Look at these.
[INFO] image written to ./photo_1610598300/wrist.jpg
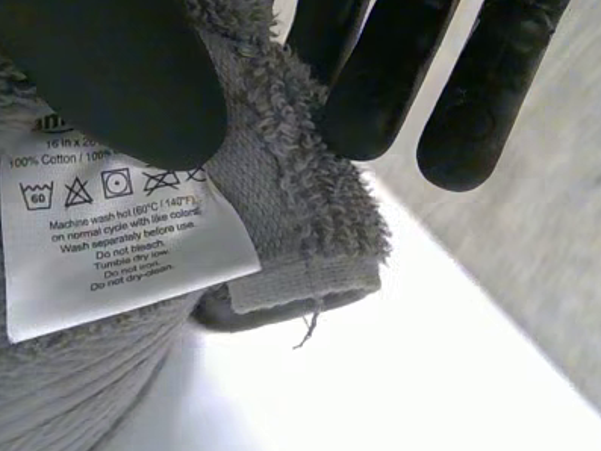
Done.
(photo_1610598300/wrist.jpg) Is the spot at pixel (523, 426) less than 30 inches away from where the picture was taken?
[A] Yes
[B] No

A

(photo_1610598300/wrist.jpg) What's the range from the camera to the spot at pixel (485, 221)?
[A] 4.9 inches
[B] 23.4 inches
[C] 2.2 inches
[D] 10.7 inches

B

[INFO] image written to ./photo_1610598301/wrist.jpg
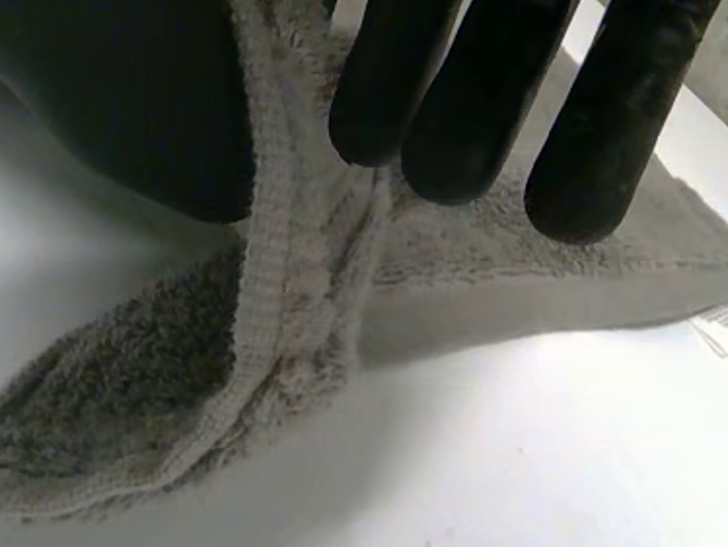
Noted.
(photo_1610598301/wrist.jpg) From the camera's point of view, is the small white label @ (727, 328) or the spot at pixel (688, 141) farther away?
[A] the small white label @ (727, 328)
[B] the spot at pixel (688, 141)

B

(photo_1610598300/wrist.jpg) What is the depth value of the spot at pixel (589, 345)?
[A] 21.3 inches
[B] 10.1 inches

A

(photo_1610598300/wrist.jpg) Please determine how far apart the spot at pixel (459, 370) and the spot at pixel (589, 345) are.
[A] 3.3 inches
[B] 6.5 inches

B

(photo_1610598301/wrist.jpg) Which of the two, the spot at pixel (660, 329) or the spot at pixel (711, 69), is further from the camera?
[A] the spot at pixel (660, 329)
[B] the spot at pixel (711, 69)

B

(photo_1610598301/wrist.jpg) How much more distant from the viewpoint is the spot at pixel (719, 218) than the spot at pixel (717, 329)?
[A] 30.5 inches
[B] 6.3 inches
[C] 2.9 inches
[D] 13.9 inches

C

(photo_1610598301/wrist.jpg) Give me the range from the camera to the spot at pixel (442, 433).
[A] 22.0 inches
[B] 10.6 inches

B

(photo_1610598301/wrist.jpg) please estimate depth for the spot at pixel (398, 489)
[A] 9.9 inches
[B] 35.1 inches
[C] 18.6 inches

A

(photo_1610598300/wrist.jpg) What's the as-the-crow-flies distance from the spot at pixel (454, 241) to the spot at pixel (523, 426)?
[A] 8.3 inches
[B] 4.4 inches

A

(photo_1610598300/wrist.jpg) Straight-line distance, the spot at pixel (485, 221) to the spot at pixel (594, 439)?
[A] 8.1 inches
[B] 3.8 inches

A

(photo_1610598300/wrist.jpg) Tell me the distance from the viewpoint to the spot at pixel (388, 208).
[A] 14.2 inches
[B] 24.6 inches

B

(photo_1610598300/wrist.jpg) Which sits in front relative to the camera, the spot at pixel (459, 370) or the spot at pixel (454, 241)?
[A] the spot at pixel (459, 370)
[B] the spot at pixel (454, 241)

A

